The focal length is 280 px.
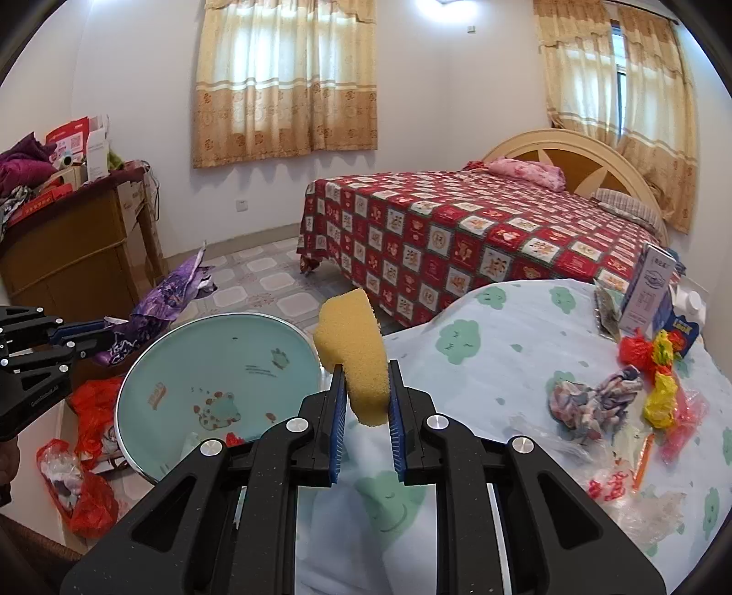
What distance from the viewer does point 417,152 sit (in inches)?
100.64

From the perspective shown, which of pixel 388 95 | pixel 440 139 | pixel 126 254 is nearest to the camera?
pixel 126 254

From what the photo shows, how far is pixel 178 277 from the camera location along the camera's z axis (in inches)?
8.03

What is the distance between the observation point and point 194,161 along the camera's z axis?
146.9 cm

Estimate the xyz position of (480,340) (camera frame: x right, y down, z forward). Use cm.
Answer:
(11.8, 3.9, 26.3)

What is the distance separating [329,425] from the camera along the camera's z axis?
0.079m

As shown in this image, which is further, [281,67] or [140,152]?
[281,67]

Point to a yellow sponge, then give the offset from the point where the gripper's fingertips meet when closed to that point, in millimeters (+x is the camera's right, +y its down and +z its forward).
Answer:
(355, 352), offset (-4, -14, -9)

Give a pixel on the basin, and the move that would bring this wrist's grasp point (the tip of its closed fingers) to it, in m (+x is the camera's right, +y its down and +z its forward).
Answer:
(183,361), offset (-0.222, 0.038, 0.164)

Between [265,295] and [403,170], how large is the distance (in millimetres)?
1928

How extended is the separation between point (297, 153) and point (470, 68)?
2068mm

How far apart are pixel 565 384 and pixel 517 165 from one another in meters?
2.193

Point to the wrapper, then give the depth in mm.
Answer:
[169,296], 190 mm

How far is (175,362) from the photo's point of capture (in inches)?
11.18

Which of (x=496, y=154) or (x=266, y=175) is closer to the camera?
(x=266, y=175)

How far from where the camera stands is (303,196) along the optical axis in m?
2.157

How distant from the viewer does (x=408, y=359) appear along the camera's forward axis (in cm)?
25.6

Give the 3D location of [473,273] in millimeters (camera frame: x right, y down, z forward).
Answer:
(294, -74, 710)

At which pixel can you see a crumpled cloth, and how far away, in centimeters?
[589,403], 15.8 centimeters

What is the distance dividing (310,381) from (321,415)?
0.722 ft

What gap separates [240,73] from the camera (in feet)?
4.354
